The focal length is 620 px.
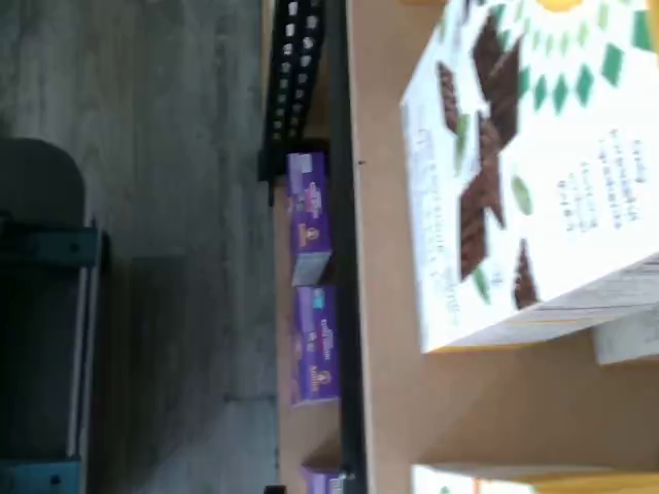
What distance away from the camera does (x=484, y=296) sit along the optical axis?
233mm

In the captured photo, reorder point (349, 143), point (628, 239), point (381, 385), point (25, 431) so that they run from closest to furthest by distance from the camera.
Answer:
point (628, 239)
point (381, 385)
point (349, 143)
point (25, 431)

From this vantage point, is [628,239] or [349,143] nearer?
[628,239]

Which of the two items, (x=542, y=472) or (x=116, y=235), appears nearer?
(x=542, y=472)

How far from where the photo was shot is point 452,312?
26.9 cm

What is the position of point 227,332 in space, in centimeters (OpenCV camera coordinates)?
(-18.3, 12.3, 102.0)

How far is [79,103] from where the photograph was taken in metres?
1.098

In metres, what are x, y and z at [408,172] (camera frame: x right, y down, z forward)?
(0.038, -0.047, 0.339)

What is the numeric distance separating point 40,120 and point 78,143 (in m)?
0.078

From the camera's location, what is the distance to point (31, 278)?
26.69 inches

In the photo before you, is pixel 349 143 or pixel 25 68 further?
pixel 25 68

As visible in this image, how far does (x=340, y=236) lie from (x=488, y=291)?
16.0 centimetres

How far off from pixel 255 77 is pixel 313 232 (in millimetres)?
491

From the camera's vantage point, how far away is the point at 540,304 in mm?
195

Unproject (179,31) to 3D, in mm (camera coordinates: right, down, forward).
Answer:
(-296, -423, 1165)

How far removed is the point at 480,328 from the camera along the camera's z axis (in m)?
0.241

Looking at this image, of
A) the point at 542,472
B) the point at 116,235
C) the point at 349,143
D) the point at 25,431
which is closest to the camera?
the point at 542,472

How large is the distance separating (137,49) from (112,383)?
600mm

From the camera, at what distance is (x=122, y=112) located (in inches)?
43.43

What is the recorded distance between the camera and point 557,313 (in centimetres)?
21.2

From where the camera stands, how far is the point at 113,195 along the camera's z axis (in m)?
1.058

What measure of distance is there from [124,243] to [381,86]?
783 mm

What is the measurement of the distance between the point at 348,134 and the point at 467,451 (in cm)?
19.1
